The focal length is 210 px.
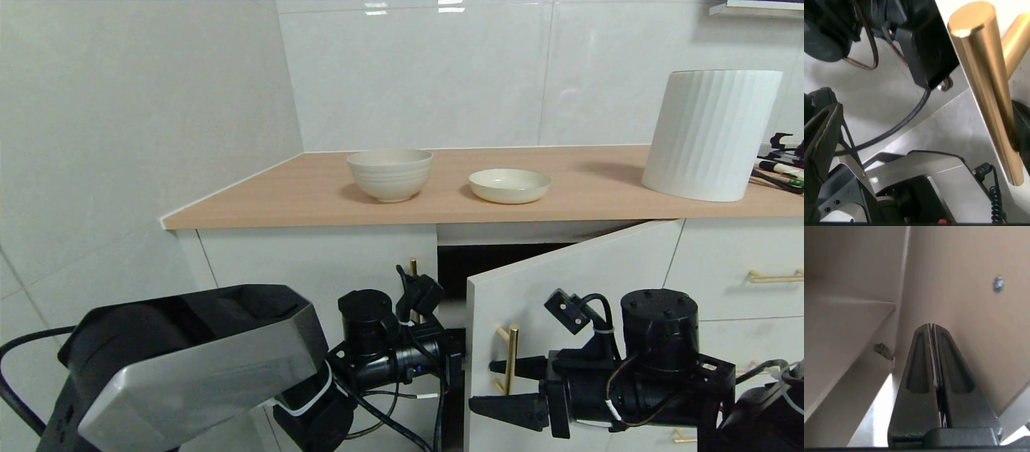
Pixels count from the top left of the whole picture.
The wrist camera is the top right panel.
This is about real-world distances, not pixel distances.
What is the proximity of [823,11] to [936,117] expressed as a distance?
802 mm

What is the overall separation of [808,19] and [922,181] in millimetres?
474

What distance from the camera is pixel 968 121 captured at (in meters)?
0.89

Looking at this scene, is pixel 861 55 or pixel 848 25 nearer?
pixel 848 25

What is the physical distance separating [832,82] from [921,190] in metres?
0.44

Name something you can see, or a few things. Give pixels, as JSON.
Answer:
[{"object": "brass handle", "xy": [984, 88]}]

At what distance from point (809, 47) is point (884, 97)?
1.809ft

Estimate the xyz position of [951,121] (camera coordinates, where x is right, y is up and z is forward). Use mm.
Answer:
(154, -37, 927)

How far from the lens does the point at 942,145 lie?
0.92 metres

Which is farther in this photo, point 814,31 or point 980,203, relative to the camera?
point 980,203

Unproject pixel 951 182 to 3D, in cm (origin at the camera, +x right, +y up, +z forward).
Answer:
(9.1, -18.7, 55.6)

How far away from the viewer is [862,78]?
0.70 metres

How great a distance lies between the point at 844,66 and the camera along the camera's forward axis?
65.2 centimetres

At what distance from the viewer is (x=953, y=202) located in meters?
0.54

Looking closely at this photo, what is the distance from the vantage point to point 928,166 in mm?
597

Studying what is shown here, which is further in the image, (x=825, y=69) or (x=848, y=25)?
(x=825, y=69)

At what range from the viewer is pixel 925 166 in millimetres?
601

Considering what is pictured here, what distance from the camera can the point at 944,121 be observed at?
95.2cm
